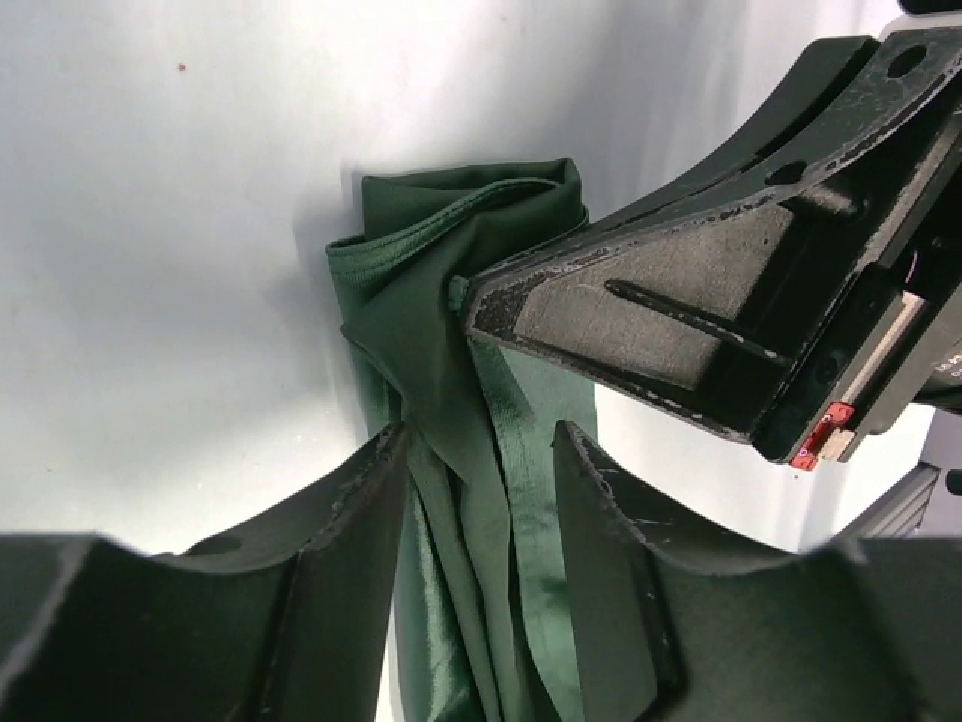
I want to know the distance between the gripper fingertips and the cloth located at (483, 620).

95 millimetres

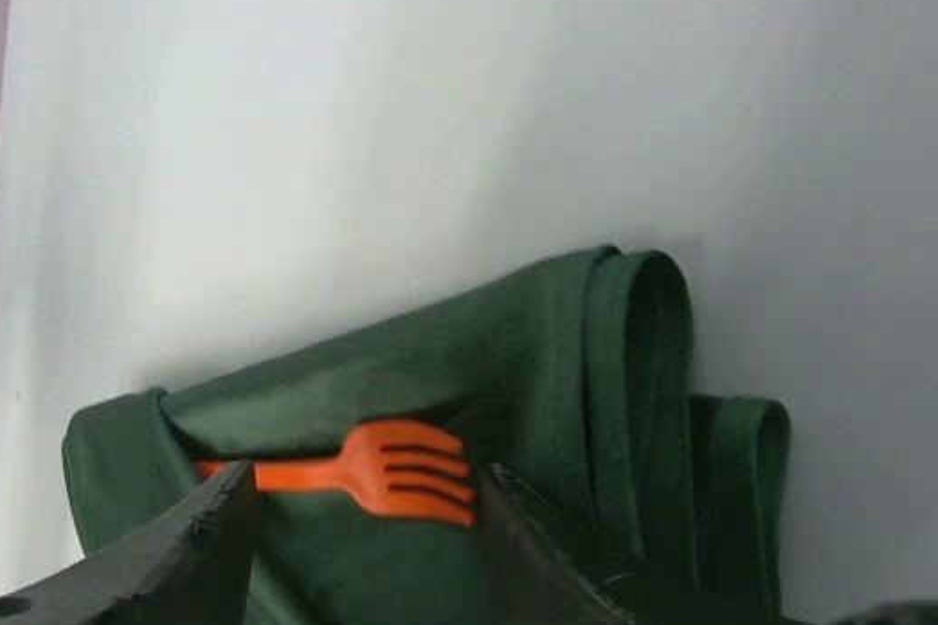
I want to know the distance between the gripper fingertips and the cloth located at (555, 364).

49 millimetres

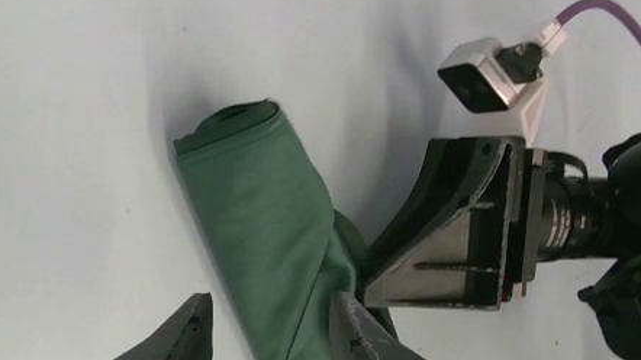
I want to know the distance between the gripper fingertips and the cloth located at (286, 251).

171 millimetres

